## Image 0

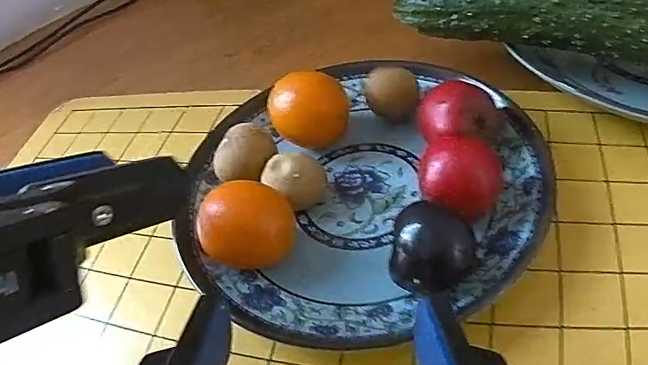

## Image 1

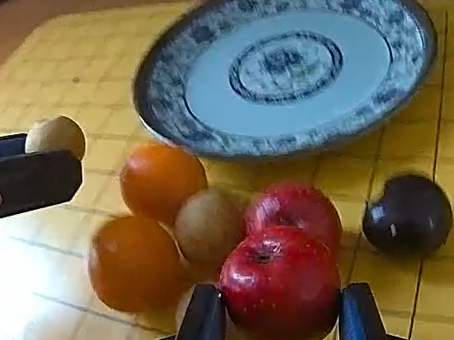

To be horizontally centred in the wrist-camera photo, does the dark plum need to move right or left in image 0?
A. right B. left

B.

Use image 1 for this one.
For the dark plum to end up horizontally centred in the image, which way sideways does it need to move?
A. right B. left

B.

